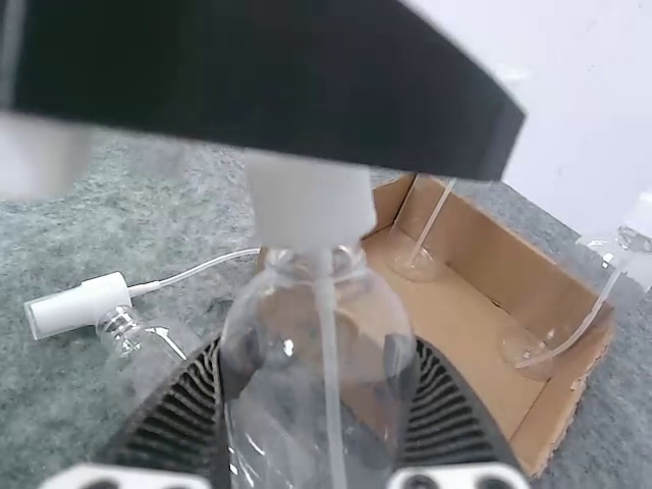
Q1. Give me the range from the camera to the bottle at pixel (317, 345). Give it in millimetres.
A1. 92

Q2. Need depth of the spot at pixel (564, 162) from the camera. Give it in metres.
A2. 0.530

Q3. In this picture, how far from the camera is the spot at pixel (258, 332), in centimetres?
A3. 9.7

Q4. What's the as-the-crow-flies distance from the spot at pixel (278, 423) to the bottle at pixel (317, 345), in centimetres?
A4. 2.2

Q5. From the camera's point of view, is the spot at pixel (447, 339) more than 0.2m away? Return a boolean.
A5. True

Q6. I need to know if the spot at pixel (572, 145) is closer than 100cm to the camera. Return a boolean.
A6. True

